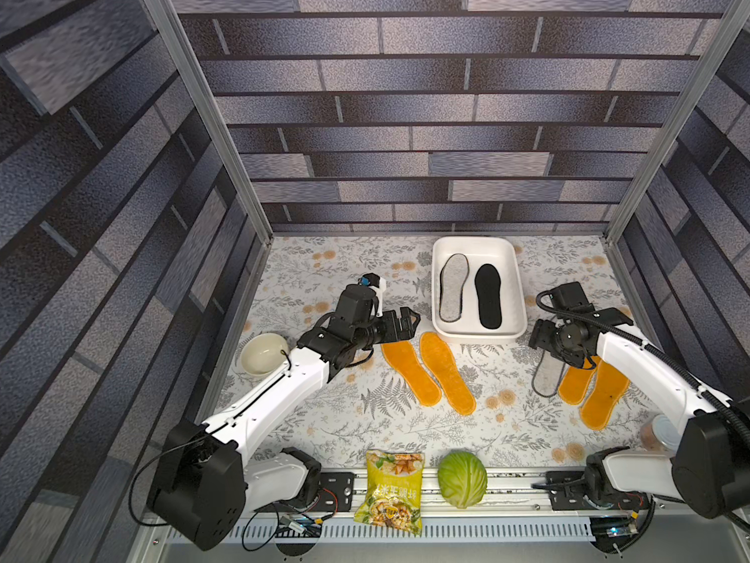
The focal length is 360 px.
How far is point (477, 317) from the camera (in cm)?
102.2
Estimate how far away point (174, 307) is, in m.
0.82
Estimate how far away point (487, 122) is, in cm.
97.9
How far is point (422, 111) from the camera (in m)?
0.95
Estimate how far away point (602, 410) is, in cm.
85.7
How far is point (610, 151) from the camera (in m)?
1.04
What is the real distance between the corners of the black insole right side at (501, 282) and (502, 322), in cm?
13.3
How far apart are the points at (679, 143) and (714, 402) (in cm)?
78.3
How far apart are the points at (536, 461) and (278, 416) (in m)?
0.58
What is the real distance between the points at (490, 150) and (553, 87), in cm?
22.0
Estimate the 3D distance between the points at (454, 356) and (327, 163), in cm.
66.2
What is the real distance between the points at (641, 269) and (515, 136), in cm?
57.6
